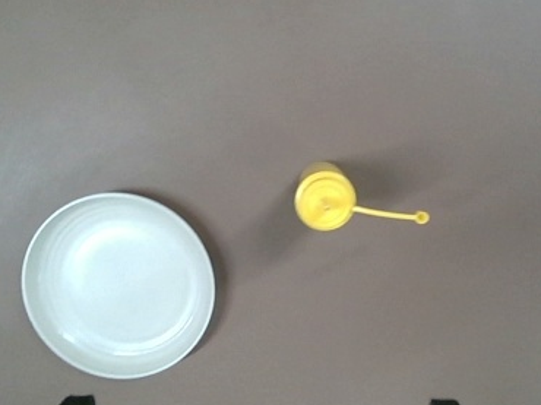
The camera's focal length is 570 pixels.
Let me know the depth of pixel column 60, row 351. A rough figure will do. approximately 60 cm
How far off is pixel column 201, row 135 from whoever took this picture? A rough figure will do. approximately 59 cm
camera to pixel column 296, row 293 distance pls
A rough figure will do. approximately 61 cm
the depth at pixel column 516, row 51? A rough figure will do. approximately 56 cm
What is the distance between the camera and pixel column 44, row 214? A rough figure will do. approximately 61 cm
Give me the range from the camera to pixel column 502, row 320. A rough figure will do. approximately 60 cm
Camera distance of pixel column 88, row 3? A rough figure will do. approximately 58 cm
